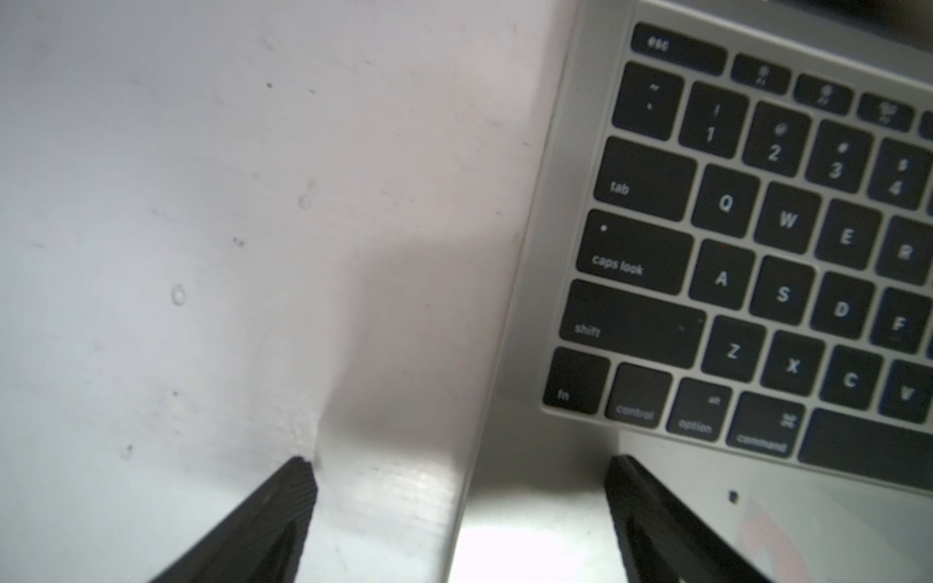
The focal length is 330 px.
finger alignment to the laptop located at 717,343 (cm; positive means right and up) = (+6.8, +3.6)
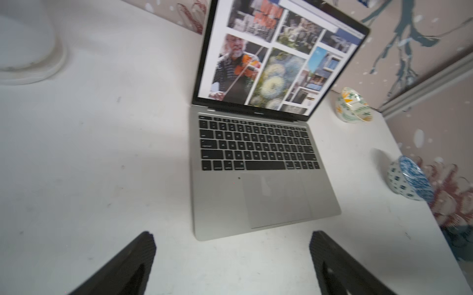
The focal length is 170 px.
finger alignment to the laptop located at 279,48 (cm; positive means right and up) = (+7.9, +9.7)
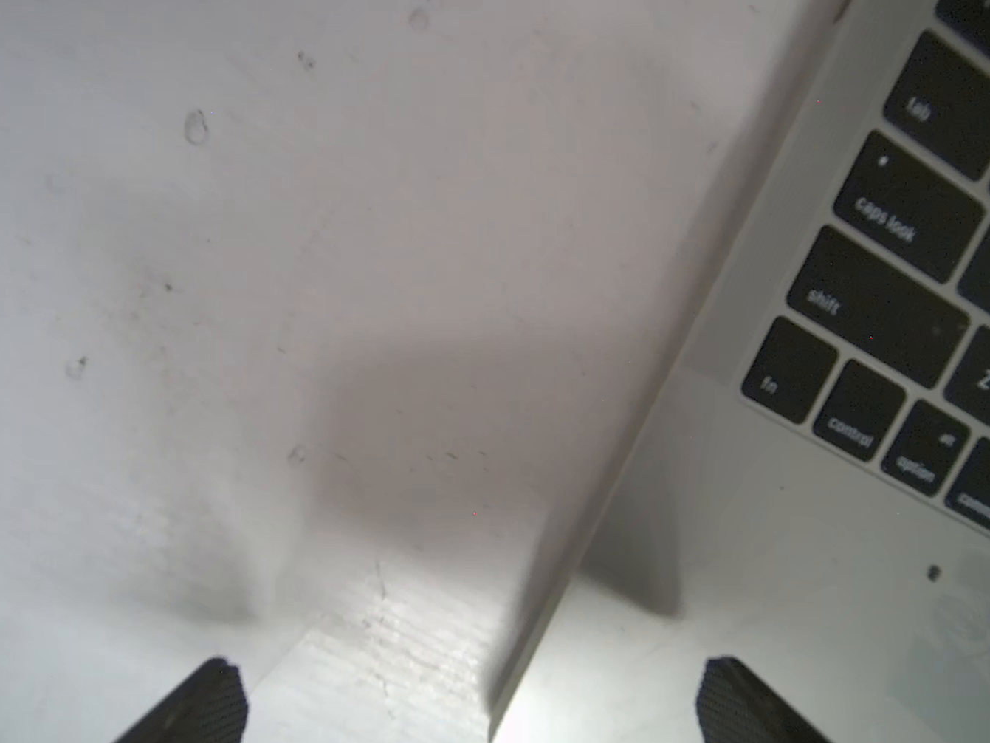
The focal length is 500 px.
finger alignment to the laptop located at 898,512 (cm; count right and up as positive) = (+9.7, +1.5)
